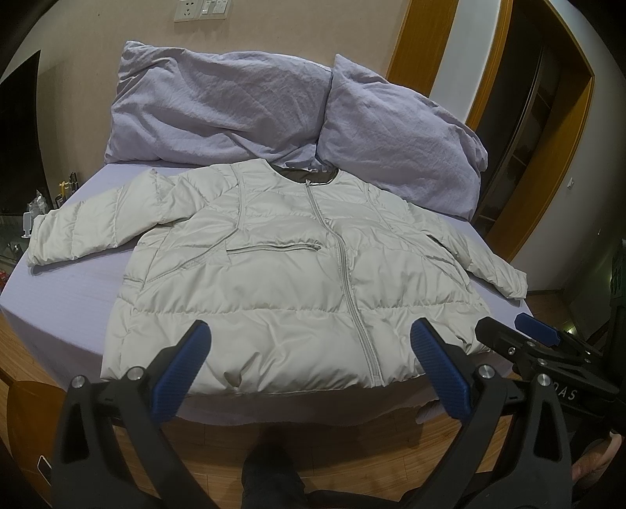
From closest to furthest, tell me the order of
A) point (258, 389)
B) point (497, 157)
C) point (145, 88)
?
point (258, 389), point (145, 88), point (497, 157)

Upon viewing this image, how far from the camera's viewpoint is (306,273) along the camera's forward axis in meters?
0.262

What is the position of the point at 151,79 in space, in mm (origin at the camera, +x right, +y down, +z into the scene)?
(-405, -439, 379)

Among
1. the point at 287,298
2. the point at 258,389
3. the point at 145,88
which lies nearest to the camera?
the point at 258,389

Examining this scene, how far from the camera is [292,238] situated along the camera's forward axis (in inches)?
12.70

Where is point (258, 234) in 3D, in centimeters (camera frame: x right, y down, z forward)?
(-7.3, -2.5, 32.4)

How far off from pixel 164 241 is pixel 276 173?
30.8cm

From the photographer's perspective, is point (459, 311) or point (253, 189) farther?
point (253, 189)

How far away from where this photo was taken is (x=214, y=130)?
1.624 feet

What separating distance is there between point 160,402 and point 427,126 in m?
0.704

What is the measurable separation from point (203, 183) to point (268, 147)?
212 millimetres

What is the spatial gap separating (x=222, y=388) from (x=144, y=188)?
363mm

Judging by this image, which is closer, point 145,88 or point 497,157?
point 145,88

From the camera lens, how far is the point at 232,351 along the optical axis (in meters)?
0.175

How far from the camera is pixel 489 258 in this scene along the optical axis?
491mm

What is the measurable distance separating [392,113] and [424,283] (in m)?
0.444

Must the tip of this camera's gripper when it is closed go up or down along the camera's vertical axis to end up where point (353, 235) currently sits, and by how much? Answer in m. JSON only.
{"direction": "up", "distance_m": 0.060}

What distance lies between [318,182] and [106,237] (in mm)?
458

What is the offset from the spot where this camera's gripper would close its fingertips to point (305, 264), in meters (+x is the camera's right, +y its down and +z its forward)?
(-0.007, -0.022, 0.140)

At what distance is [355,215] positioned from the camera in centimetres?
43.2

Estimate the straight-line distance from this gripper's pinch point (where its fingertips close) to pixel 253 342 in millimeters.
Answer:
84

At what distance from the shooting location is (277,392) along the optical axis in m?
0.168

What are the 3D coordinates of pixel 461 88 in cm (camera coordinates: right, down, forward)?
(52.2, -57.4, 56.3)

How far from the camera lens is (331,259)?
29.4cm

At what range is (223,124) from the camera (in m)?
0.490

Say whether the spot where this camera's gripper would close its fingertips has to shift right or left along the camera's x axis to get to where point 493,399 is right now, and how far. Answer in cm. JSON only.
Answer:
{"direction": "right", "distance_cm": 5.7}
